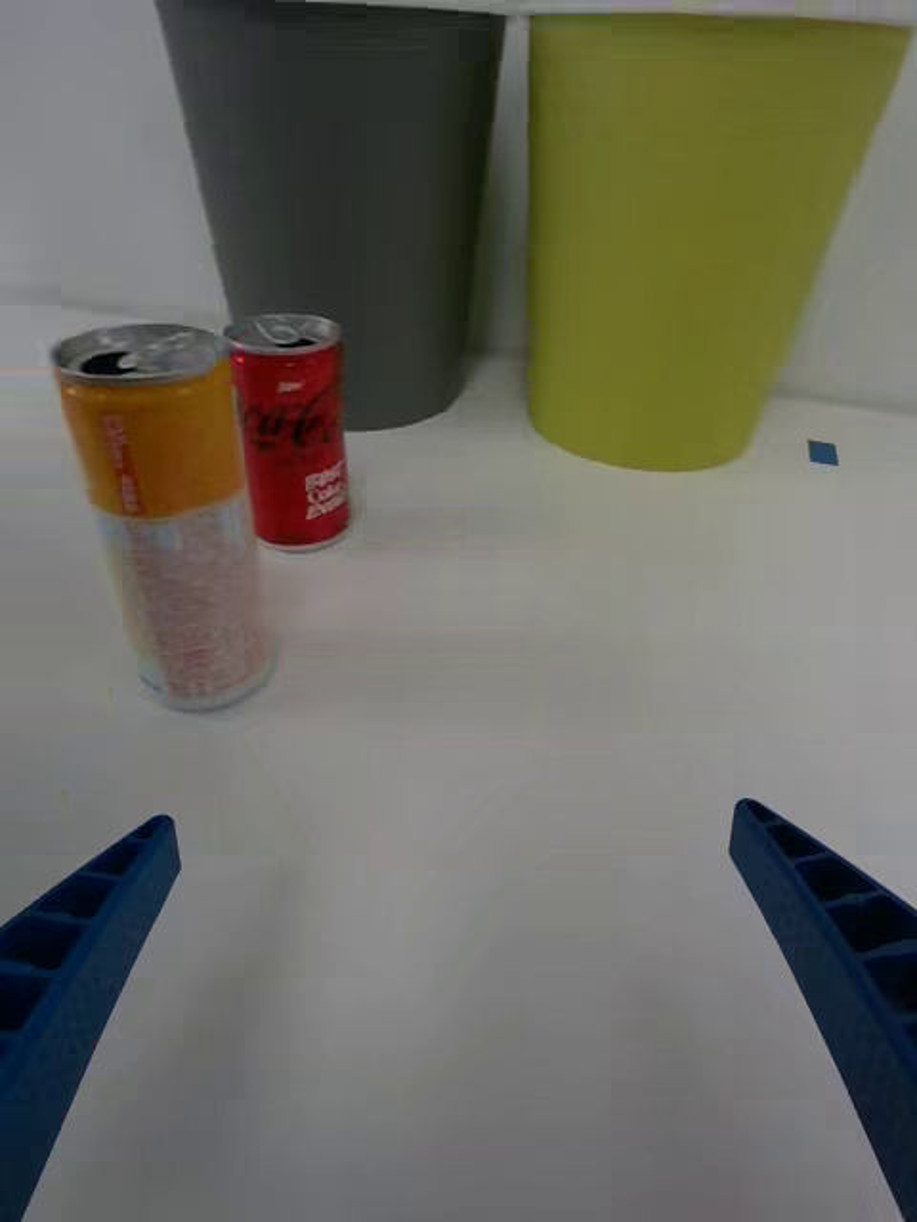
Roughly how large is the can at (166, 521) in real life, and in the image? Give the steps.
Physical size ≈ 13.9 cm
Endpoints: (134, 325), (198, 709)
Size in pixels = √((198 - 134)² + (709 - 325)²) = 389 px
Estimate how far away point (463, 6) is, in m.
0.38
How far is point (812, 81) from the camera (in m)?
0.34
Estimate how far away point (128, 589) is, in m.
0.26
